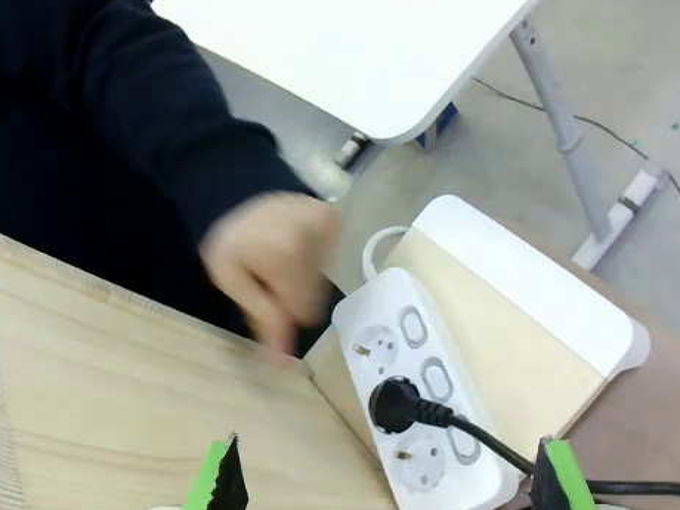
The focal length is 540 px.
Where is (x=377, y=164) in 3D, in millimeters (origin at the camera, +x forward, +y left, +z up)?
(1913, -134, 326)

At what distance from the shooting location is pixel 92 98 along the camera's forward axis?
1.258 feet

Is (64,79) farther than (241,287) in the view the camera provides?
Yes

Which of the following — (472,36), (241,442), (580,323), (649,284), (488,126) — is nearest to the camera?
(241,442)

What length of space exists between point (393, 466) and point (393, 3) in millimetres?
645

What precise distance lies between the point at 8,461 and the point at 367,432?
0.945 ft

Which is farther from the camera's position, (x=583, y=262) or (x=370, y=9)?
(x=583, y=262)

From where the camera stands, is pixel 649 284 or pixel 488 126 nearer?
pixel 649 284

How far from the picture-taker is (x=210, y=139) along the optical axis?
356 mm

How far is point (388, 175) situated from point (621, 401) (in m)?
1.58

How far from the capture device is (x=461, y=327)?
14.66 inches

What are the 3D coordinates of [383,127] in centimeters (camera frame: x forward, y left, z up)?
(60.9, -4.9, 14.8)

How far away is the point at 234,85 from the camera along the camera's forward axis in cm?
297.8

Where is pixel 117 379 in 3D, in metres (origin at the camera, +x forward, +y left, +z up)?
(0.226, 0.102, -0.055)

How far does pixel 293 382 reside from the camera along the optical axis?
0.40m

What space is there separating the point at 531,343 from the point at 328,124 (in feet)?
6.79

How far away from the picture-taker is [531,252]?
1.195 feet

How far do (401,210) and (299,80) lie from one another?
1.05 metres

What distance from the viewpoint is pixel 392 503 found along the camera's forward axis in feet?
1.03

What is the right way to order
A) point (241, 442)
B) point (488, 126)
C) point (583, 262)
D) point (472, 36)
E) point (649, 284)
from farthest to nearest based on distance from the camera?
point (488, 126), point (583, 262), point (649, 284), point (472, 36), point (241, 442)

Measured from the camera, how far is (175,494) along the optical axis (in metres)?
0.18

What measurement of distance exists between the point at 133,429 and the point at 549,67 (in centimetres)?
80.7

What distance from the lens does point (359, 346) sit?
38.2cm
